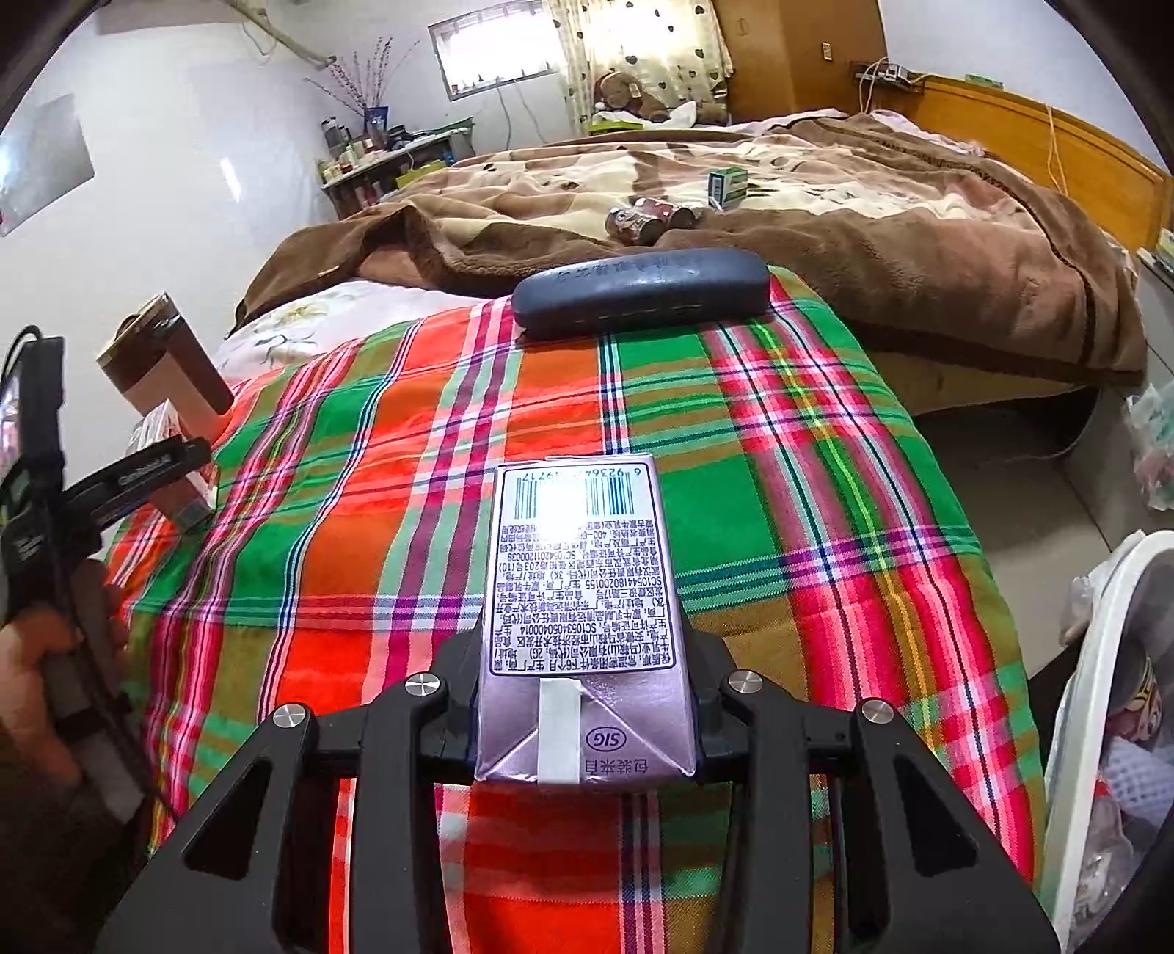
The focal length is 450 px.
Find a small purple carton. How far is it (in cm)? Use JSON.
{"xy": [585, 697], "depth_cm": 7.0}
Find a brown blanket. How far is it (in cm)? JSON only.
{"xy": [866, 197], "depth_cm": 55.9}
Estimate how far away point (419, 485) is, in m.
0.189
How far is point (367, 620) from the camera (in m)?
0.147
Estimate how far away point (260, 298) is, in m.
0.638
